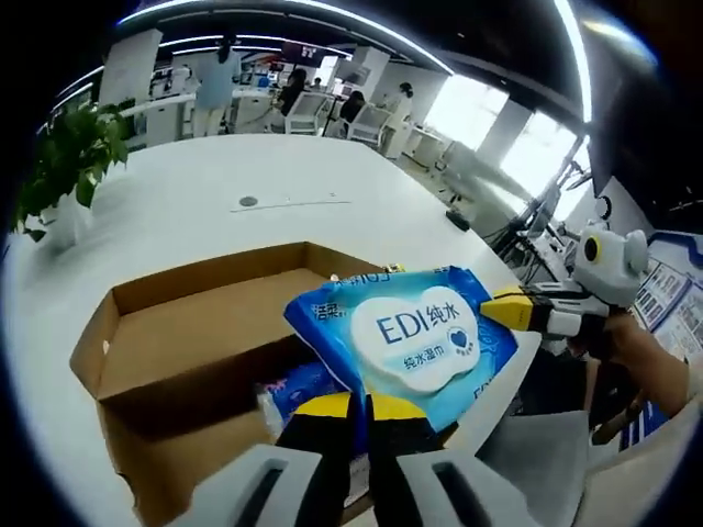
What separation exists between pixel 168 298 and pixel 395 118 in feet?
11.355

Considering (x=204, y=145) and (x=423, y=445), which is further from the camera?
(x=204, y=145)

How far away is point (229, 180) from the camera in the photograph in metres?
0.453

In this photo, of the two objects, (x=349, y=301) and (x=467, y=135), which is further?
(x=467, y=135)

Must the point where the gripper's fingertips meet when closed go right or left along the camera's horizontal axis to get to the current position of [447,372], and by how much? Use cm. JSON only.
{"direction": "right", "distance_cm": 5.7}

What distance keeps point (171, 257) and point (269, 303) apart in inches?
8.54

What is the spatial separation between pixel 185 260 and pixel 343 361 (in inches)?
12.87

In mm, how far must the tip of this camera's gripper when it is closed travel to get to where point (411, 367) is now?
31

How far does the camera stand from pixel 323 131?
2.941m

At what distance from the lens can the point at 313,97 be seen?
1.780 meters

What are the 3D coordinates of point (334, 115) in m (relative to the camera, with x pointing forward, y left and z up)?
(2.878, 0.438, 2.667)

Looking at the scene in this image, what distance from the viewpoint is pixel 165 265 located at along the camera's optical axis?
0.261m

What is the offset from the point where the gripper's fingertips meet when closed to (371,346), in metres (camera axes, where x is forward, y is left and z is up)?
(-0.002, -0.008, 0.018)

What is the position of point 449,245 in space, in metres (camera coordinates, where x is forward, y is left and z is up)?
(0.595, -0.239, 0.112)

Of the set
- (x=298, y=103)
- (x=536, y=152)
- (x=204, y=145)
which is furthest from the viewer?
(x=536, y=152)

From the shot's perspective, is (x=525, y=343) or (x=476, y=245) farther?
(x=476, y=245)

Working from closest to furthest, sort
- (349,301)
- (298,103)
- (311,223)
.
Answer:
1. (349,301)
2. (311,223)
3. (298,103)

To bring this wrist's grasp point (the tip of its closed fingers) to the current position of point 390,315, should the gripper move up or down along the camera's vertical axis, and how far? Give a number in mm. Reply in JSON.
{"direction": "up", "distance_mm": 33}

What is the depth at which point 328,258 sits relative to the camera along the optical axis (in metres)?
0.299

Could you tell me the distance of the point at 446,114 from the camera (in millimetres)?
3601

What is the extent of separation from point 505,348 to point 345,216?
0.424m

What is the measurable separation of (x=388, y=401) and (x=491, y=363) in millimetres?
107

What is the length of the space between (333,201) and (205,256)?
325mm

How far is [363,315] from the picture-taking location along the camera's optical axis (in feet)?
0.438

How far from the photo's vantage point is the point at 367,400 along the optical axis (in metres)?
0.102

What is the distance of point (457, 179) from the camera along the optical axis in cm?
240.4

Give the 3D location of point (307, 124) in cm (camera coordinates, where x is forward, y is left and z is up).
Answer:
(208.9, 62.6, 182.6)
